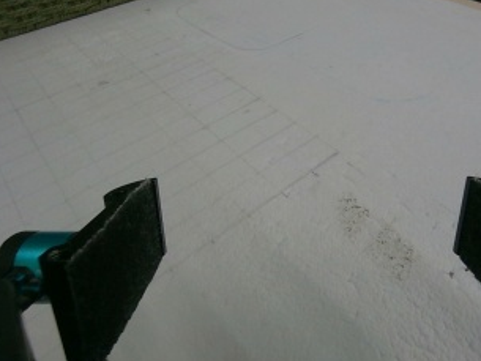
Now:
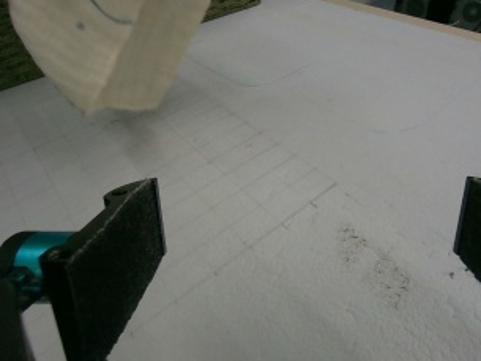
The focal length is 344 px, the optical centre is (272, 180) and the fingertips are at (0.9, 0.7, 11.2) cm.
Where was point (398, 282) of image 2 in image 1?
[401, 253]
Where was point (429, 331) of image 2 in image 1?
[432, 302]
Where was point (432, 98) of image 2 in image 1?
[437, 68]
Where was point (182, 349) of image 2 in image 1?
[178, 317]
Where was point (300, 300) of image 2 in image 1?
[300, 269]
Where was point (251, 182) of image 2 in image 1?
[249, 148]
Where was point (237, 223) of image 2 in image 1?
[234, 190]
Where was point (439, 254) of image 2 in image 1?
[443, 226]
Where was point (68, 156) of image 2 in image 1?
[53, 118]
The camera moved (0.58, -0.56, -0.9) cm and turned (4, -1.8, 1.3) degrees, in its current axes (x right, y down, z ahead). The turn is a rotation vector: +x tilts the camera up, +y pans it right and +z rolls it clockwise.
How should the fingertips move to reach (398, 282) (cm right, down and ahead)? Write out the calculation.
Same point in image 1: (401, 253)
Lens distortion: small
Corrected for the turn = (401, 253) rotated by (-4, 1.8, -1.3) degrees = (418, 276)
Shift in x = 418 − 398 = 20 px
Pixels from centre = 418 − 272 = 146 px
Depth = (focal length × move right − pixels from centre × move ahead) ÷ shift = (344 × 0.58 − 146 × (-0.9)) ÷ 20 = (199.52 − (-131.4)) ÷ 20 = 330.92 ÷ 20 = 16.5 cm
Right of the camera = (x − centre x) × depth ÷ focal length = (398 − 272) × 16.5 ÷ 344 = 6.0 cm
Down from the camera = (y − centre y) × depth ÷ focal length = (282 − 180) × 16.5 ÷ 344 = 4.9 cm
Offset = (right, down, depth) − fingertips = (6.0, 4.9, 16.5) − (0.9, 0.7, 11.2) = (5.1, 4.2, 5.3) cm
Between the fingers? no
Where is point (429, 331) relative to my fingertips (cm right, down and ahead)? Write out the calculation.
Same point in image 1: (432, 302)
Lens distortion: small
Corrected for the turn = (432, 302) rotated by (-4, 1.8, -1.3) degrees = (453, 328)
Shift in x = 453 − 429 = 24 px
Pixels from centre = 453 − 272 = 181 px
Depth = (focal length × move right − pixels from centre × move ahead) ÷ shift = (344 × 0.58 − 181 × (-0.9)) ÷ 24 = (199.52 − (-162.9)) ÷ 24 = 362.42 ÷ 24 = 15.1 cm
Right of the camera = (x − centre x) × depth ÷ focal length = (429 − 272) × 15.1 ÷ 344 = 6.9 cm
Down from the camera = (y − centre y) × depth ÷ focal length = (331 − 180) × 15.1 ÷ 344 = 6.6 cm
Offset = (right, down, depth) − fingertips = (6.9, 6.6, 15.1) − (0.9, 0.7, 11.2) = (6.0, 5.9, 3.9) cm
Between the fingers? no
